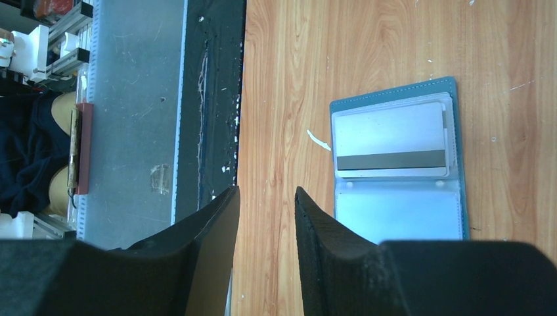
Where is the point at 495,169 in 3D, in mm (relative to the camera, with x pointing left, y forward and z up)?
(-153, 195, -9)

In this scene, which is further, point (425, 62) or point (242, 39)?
point (242, 39)

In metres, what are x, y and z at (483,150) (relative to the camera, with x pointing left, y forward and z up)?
(-0.148, 0.200, 0.004)

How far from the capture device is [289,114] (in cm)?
30.5

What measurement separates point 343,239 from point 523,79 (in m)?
0.20

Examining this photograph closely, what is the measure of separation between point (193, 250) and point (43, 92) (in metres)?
1.11

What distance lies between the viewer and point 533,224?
0.18m

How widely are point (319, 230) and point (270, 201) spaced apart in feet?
0.75

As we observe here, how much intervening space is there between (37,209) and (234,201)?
38.69 inches

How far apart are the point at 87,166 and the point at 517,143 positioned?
0.72 meters

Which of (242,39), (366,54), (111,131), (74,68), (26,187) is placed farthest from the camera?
(26,187)

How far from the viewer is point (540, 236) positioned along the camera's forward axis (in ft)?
0.59

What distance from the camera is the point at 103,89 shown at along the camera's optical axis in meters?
0.60

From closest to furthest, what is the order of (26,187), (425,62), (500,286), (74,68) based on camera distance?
(500,286), (425,62), (74,68), (26,187)

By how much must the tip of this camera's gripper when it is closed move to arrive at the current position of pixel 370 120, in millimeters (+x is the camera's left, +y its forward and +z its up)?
(-85, 87, 50)

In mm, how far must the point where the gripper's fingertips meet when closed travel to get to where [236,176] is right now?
205

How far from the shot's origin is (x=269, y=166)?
31.8cm

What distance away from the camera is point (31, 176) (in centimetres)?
83.8

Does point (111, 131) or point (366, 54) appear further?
point (111, 131)

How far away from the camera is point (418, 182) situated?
0.22 meters

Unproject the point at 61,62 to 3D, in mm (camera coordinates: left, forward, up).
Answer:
(554, 722, 243)

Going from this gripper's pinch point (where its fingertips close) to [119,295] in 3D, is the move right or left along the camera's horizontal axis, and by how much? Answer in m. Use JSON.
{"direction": "left", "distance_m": 0.018}

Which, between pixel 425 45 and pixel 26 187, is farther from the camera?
pixel 26 187

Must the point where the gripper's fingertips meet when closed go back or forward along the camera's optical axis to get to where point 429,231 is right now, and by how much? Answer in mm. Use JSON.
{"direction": "forward", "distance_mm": 60}

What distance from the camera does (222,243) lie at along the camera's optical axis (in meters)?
0.10

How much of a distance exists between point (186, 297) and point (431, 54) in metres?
0.24

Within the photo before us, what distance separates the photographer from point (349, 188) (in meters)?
0.25
